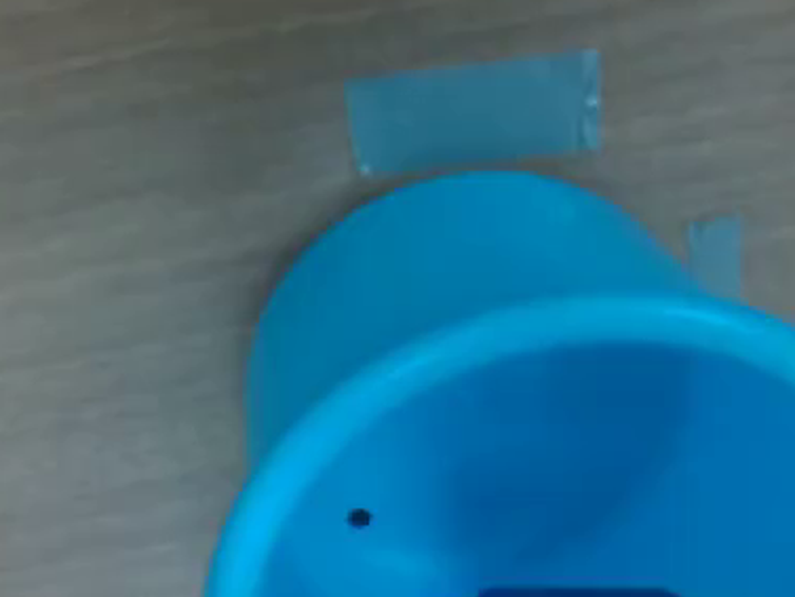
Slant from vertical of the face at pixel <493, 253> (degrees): 8
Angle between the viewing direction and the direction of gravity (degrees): 27
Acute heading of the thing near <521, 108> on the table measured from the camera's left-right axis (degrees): 4
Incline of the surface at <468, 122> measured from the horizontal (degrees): 1
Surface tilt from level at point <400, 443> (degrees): 2
